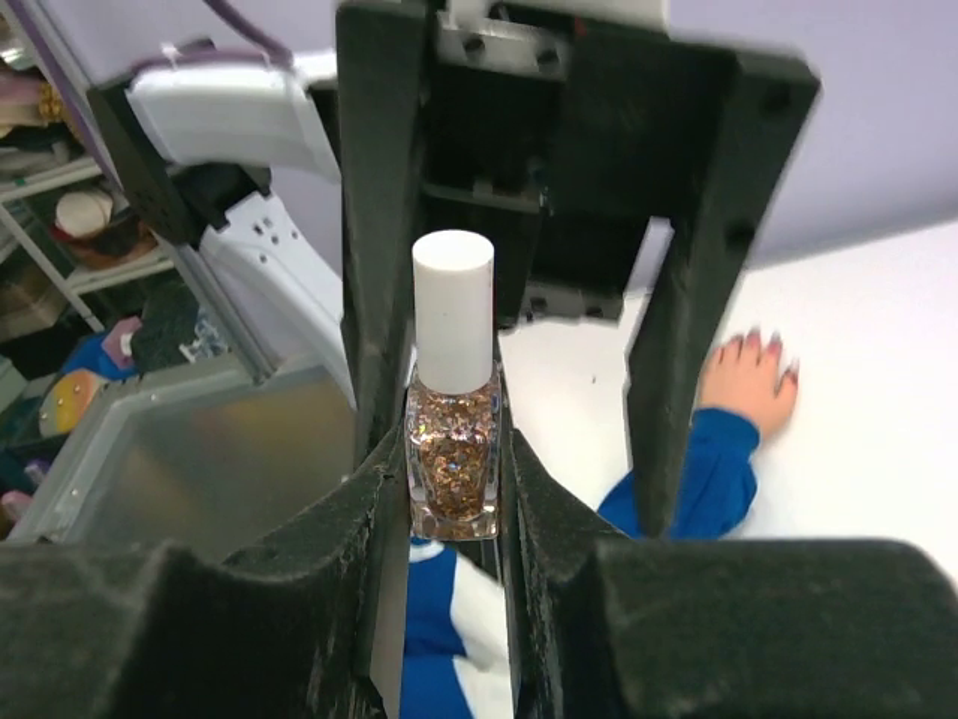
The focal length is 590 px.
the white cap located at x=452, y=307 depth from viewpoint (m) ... 0.11
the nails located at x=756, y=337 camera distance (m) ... 0.62
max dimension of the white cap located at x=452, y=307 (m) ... 0.03
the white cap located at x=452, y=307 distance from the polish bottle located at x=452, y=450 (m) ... 0.03
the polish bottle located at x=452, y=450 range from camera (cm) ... 12
